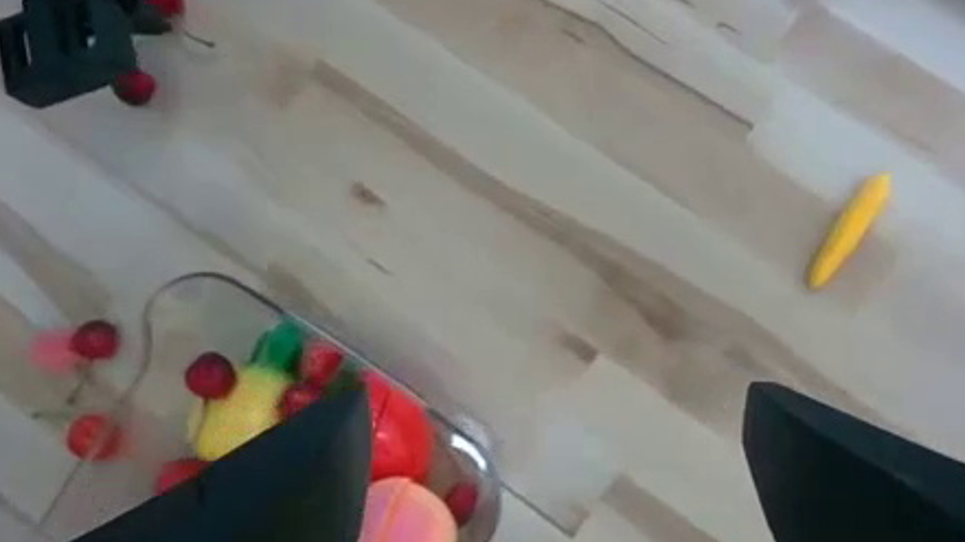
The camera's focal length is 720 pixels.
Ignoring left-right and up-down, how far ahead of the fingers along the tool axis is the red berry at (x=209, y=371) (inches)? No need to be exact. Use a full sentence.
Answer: The gripper's remaining advance to be level with the red berry at (x=209, y=371) is 8 inches.
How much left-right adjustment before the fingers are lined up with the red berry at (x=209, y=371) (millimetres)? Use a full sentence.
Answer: Relative to the jaws, the side-to-side position of the red berry at (x=209, y=371) is 154 millimetres to the left.
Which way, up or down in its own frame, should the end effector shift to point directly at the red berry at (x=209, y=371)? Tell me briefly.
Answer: Shift down.
